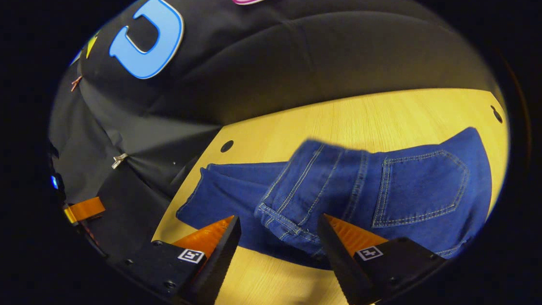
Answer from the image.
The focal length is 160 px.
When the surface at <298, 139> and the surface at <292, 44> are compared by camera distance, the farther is the surface at <298, 139>.
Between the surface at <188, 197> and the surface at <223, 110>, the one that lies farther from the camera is the surface at <223, 110>.
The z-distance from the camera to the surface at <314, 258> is 0.136 meters.
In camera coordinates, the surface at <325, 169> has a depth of 0.215 meters.
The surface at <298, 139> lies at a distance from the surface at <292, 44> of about 0.230 meters.
